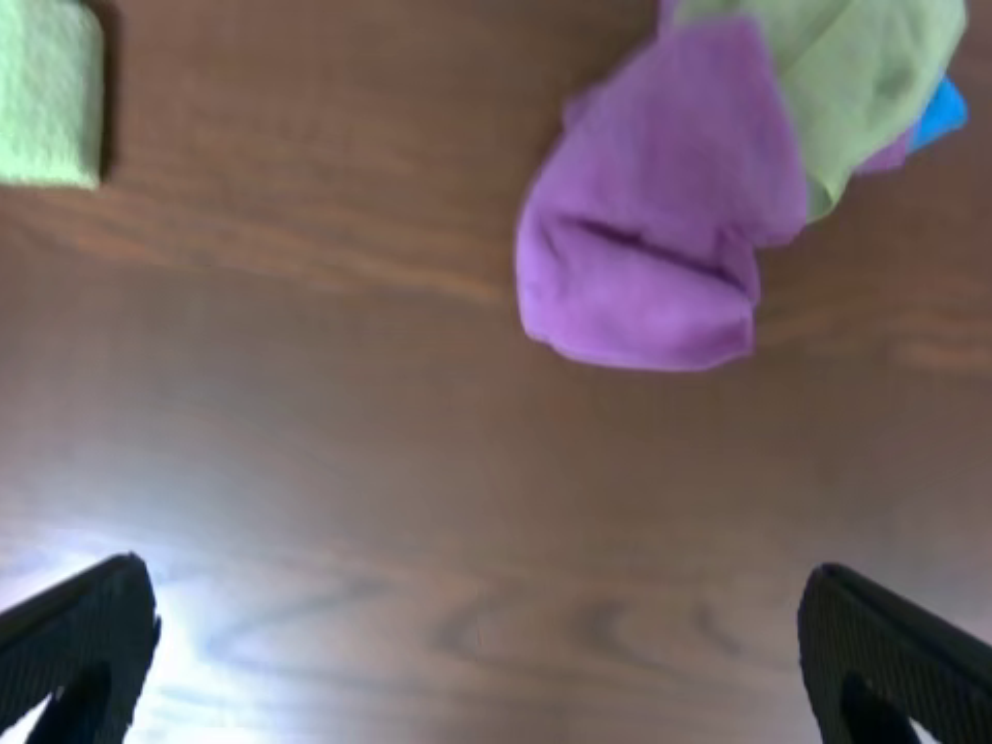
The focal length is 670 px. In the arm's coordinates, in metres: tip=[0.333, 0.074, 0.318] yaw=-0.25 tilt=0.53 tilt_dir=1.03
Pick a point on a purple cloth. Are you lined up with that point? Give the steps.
Purple cloth: pixel (662, 207)
Going straight down, the gripper lands at: (385, 463)
Error right in the image ≈ 0.156 m
Error up in the image ≈ 0.152 m
Image right, in the arm's axes = (cos(yaw), sin(yaw)) = (cos(-0.25), sin(-0.25)) = (0.969, -0.247)
Image up, in the arm's axes = (-sin(yaw), cos(yaw)) = (0.247, 0.969)
Move = error right · image right + error up · image up = 0.156 · (0.969, -0.247) + 0.152 · (0.247, 0.969) = (0.189, 0.109) m
Goal = tip + move = (0.333, 0.074) + (0.189, 0.109) = (0.522, 0.183) m
Length of the move = √(0.189² + 0.109²) = 0.218 m
Lined up (within 0.02 m)? 0.218 ≥ 0.02, so no
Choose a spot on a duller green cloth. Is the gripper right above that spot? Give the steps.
Duller green cloth: pixel (850, 75)
Going straight down, the gripper lands at: (385, 463)
Error right in the image ≈ 0.272 m
Error up in the image ≈ 0.237 m
Image right, in the arm's axes = (cos(yaw), sin(yaw)) = (cos(-0.25), sin(-0.25)) = (0.969, -0.247)
Image up, in the arm's axes = (-sin(yaw), cos(yaw)) = (0.247, 0.969)
Move = error right · image right + error up · image up = 0.272 · (0.969, -0.247) + 0.237 · (0.247, 0.969) = (0.322, 0.162) m
Goal = tip + move = (0.333, 0.074) + (0.322, 0.162) = (0.655, 0.236) m
Length of the move = √(0.322² + 0.162²) = 0.360 m
Lined up (within 0.02 m)? 0.360 ≥ 0.02, so no
